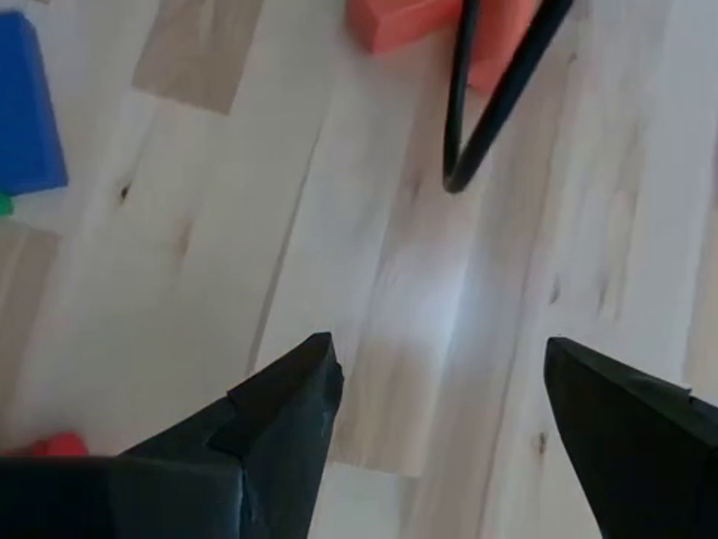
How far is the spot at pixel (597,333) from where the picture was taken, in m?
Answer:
0.24 metres
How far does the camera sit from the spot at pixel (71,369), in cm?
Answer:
22 centimetres
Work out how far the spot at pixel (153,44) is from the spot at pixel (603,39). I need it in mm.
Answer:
239 millimetres
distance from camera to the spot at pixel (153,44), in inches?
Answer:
9 inches
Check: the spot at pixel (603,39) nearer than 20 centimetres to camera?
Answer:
nope
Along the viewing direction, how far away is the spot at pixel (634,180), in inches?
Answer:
10 inches
